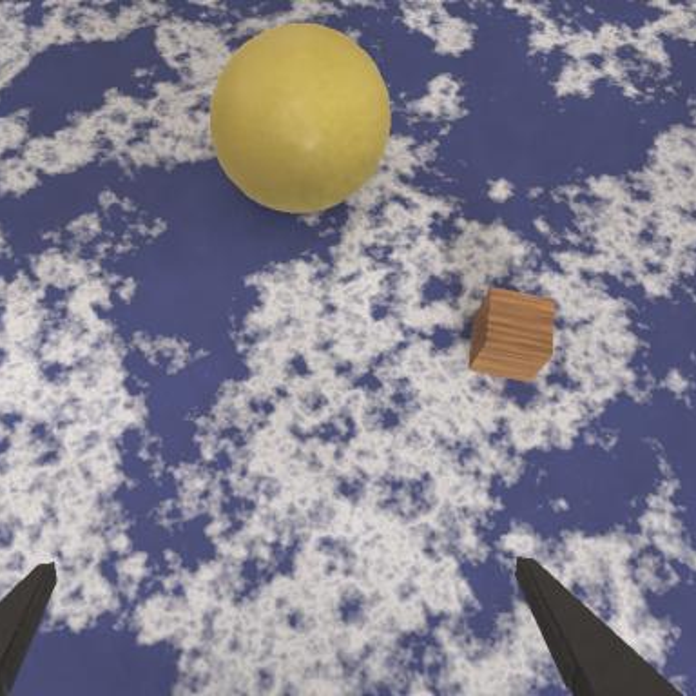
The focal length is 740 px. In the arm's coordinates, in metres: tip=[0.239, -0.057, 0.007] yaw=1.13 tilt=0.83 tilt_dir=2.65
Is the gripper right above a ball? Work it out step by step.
Ball: pixel (299, 118)
Where the gripper would land if lowered straight down: (276, 597)
Gap right in the image ≈ 0.005 m
Gap up in the image ≈ 0.121 m
Image right, in the arm's axes = (cos(yaw), sin(yaw)) = (cos(1.13), sin(1.13)) = (0.427, 0.904)
Image up, in the arm's axes = (-sin(yaw), cos(yaw)) = (-0.904, 0.427)
Move = gap right × image right + gap up × image up = 0.005 × (0.427, 0.904) + 0.121 × (-0.904, 0.427) = (-0.107, 0.056) m
Target = tip + move = (0.239, -0.057) + (-0.107, 0.056) = (0.132, -0.001) m
Length of the move = √((-0.107)² + 0.056²) = 0.121 m
Lined up (within 0.02 m)? 0.121 ≥ 0.02, so no
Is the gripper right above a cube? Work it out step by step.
Cube: pixel (512, 334)
Where the gripper would land if lowered straight down: (276, 597)
Gap right in the image ≈ 0.066 m
Gap up in the image ≈ 0.070 m
Image right, in the arm's axes = (cos(yaw), sin(yaw)) = (cos(1.13), sin(1.13)) = (0.427, 0.904)
Image up, in the arm's axes = (-sin(yaw), cos(yaw)) = (-0.904, 0.427)
Move = gap right × image right + gap up × image up = 0.066 × (0.427, 0.904) + 0.070 × (-0.904, 0.427) = (-0.035, 0.090) m
Target = tip + move = (0.239, -0.057) + (-0.035, 0.090) = (0.204, 0.033) m
Length of the move = √((-0.035)² + 0.090²) = 0.097 m
Lined up (within 0.02 m)? 0.097 ≥ 0.02, so no
